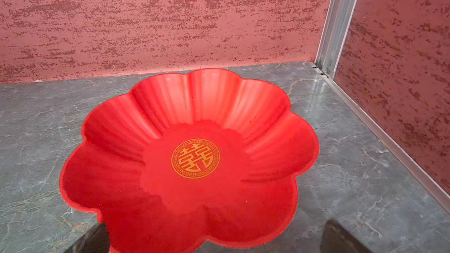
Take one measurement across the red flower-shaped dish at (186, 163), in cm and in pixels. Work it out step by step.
True size ≈ 23.5 cm
Opposite edges: (61, 191), (316, 137)
Size in the image = √((316 - 61)² + (191 - 137)²) = 261 px
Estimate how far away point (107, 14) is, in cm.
40.5
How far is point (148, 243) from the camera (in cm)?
16.5
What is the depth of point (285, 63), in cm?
44.7
